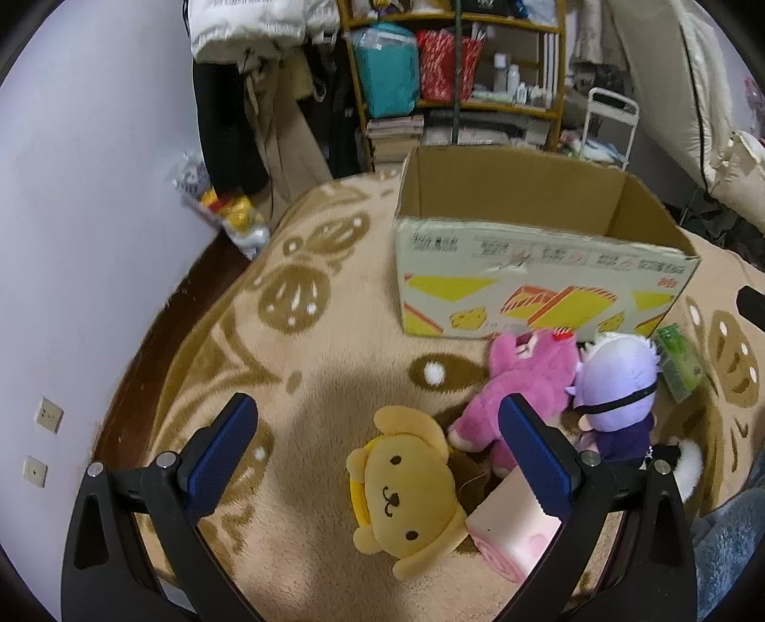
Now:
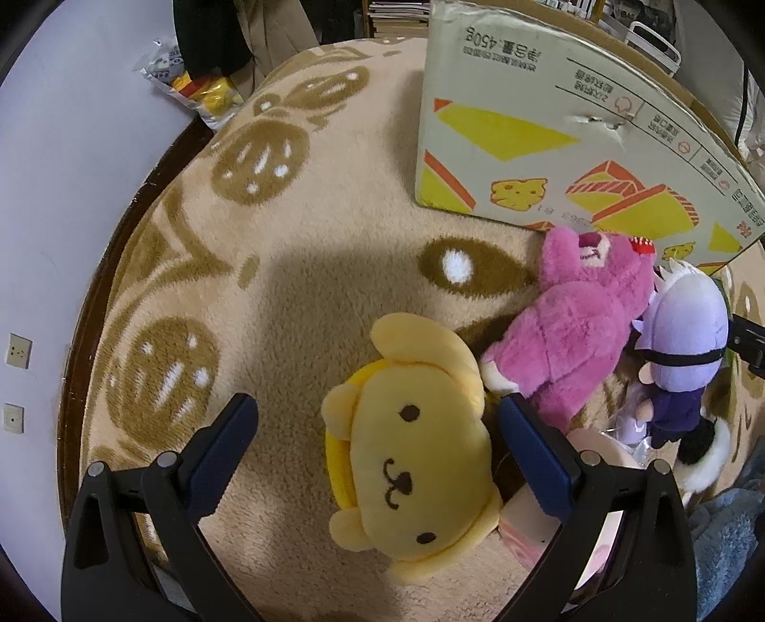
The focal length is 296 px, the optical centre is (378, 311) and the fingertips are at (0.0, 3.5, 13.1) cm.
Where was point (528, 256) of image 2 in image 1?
[484, 358]
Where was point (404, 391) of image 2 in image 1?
[393, 448]
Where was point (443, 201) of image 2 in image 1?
[423, 331]
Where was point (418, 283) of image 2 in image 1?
[408, 387]
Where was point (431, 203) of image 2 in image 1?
[415, 332]
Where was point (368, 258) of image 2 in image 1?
[375, 372]
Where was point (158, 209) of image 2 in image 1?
[216, 329]
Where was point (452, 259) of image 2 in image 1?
[430, 368]
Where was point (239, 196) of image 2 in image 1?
[281, 326]
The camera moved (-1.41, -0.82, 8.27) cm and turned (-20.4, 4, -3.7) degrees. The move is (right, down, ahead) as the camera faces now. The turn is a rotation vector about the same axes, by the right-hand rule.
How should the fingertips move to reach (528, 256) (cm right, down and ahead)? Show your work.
Match in image 1: (484, 358)
Lens distortion: too large to triangulate
Estimated depth: about 14.9 cm
Right of the camera: about 8.4 cm
Down from the camera: about -3.1 cm
From the fingertips = (right, down, depth) - fingertips = (8.4, -3.1, 14.9) - (0.0, 3.5, 13.1) = (8.4, -6.6, 1.8) cm
Would the fingertips close on that exact spot? no
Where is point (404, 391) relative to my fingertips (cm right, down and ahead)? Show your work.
Match in image 1: (393, 448)
Lens distortion: too large to triangulate
Estimated depth: about 10.0 cm
Right of the camera = (x - centre x) * depth / focal length = (404 - 378) * 10.0 / 296 = 0.9 cm
Down from the camera = (y - centre y) * depth / focal length = (391 - 311) * 10.0 / 296 = 2.7 cm
From the fingertips = (right, down, depth) - fingertips = (0.9, 2.7, 10.0) - (0.0, 3.5, 13.1) = (0.9, -0.8, -3.1) cm
Would the fingertips close on that exact spot? maybe
